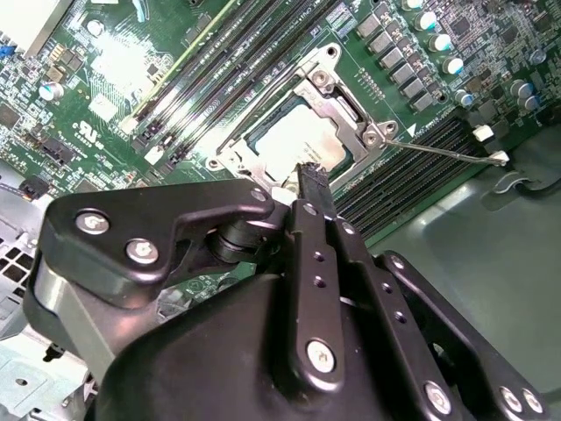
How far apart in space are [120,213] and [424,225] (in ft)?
0.666

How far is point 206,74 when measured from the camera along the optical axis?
187mm

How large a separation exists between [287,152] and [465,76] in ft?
0.352

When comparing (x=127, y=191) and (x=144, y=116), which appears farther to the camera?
(x=144, y=116)

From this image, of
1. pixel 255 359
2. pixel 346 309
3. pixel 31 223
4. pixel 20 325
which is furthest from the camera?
pixel 31 223

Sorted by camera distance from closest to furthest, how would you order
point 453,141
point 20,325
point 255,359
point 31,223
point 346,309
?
point 255,359, point 346,309, point 20,325, point 453,141, point 31,223

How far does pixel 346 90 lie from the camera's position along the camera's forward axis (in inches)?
7.36

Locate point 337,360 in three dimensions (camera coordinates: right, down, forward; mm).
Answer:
(11, 28, 64)

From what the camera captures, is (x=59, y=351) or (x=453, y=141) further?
(x=453, y=141)

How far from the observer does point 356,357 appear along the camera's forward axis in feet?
0.251

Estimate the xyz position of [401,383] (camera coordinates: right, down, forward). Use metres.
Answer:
(0.024, 0.035, 0.068)

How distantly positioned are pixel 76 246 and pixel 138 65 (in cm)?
15.4

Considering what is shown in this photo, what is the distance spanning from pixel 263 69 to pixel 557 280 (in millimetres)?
173

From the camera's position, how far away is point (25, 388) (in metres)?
0.192

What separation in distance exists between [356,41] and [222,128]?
87 millimetres

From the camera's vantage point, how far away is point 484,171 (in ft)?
0.728

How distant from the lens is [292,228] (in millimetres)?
106

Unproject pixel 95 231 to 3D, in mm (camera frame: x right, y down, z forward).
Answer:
(-37, 5, 69)

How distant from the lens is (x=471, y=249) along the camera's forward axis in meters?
0.195

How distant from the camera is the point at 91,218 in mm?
72

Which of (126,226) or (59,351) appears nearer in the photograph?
(126,226)

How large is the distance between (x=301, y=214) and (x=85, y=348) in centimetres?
7.1

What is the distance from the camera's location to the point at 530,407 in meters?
0.080
